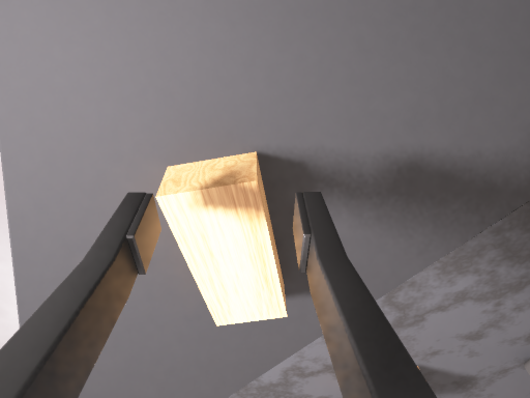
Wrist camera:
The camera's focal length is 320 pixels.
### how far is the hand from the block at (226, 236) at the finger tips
1.3 inches

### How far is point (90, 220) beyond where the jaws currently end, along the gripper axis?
1.5 inches

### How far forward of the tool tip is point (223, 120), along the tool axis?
1.5 inches

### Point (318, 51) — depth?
4.6 inches

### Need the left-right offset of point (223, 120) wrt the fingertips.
left: 0.1 inches

